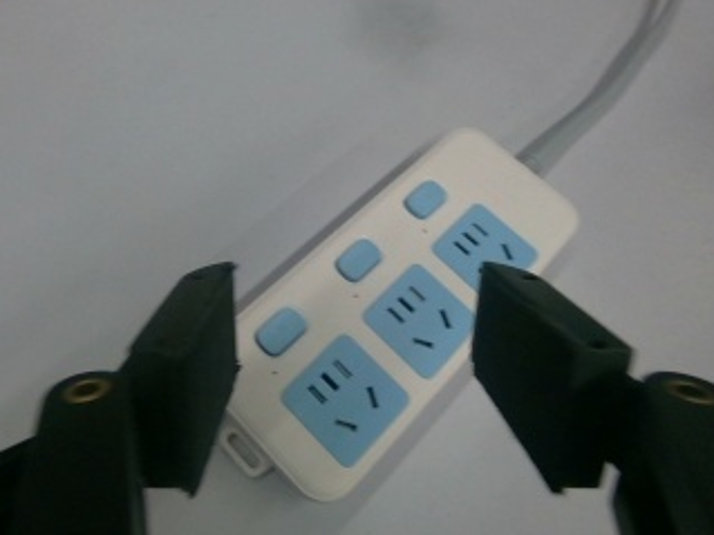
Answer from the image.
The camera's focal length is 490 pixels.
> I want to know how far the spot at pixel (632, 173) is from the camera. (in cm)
27.3
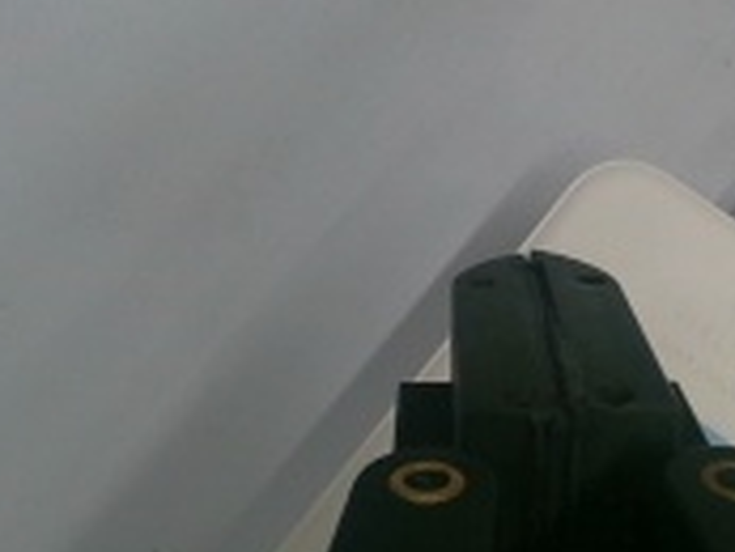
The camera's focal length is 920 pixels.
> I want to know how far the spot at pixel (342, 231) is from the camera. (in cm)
18.1
